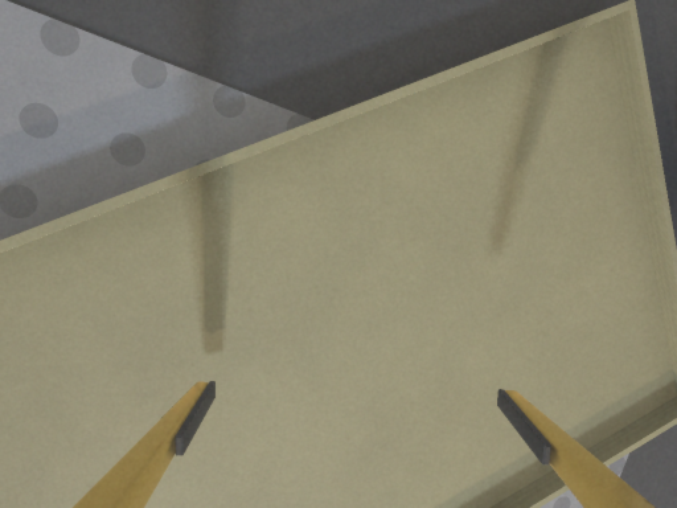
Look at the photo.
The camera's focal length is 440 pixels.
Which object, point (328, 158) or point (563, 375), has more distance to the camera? Point (563, 375)
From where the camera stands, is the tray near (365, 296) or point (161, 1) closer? Point (161, 1)
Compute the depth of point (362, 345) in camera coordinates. 15.2 centimetres
